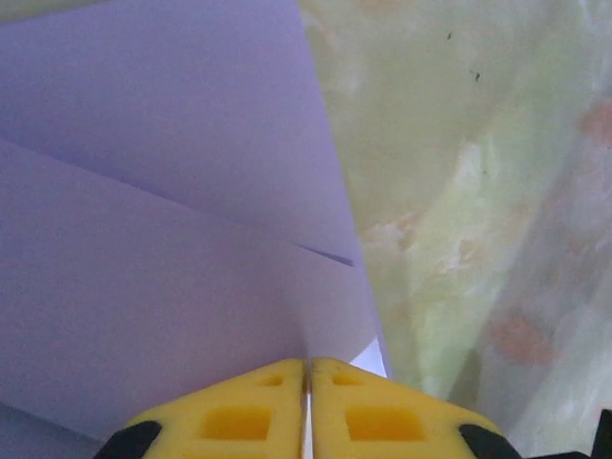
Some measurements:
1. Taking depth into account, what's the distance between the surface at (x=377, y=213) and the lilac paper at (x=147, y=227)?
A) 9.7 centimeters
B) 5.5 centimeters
B) 5.5 centimeters
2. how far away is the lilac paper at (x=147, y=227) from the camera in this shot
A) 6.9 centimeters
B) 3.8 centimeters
A) 6.9 centimeters
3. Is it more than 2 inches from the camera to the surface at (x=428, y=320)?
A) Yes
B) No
A) Yes
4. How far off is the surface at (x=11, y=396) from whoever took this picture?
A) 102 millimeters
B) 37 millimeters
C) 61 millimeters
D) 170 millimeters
C) 61 millimeters
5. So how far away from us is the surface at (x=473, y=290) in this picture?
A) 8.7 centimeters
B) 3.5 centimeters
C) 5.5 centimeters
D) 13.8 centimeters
D) 13.8 centimeters
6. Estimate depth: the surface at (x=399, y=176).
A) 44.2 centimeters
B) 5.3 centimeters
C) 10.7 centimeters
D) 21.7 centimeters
C) 10.7 centimeters
